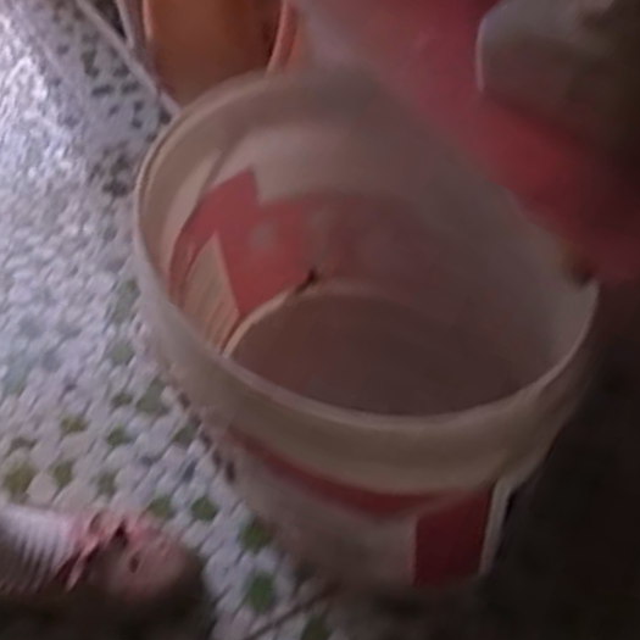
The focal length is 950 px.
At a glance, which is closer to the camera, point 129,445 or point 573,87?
point 573,87

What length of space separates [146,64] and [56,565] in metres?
0.734

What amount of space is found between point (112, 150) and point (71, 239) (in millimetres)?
173

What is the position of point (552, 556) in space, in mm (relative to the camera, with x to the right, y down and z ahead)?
(191, 194, 783)

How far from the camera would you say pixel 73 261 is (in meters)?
1.055

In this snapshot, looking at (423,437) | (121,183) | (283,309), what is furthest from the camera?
(121,183)

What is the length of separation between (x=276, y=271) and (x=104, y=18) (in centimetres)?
65.5

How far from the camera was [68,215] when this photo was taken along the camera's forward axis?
112.3 centimetres

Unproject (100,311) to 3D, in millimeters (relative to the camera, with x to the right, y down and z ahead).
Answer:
(-234, -9, 1012)

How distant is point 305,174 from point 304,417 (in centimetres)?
34.3

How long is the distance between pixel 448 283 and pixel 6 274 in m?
0.496

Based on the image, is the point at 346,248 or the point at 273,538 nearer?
the point at 273,538

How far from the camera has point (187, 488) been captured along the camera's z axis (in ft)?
2.842

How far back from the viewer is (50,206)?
1138 mm

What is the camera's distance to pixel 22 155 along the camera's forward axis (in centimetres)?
120.7

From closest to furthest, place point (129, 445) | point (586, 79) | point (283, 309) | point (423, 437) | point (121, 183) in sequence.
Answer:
point (586, 79) → point (423, 437) → point (129, 445) → point (283, 309) → point (121, 183)

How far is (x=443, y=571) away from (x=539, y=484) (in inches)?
6.42

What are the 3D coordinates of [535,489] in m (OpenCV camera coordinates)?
(0.203, 0.159, 0.897)

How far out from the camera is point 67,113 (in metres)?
1.262

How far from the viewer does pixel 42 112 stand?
126.1 centimetres

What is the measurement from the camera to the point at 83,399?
3.095 ft

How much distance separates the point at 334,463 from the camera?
61.2 centimetres

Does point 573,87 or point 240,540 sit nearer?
point 573,87
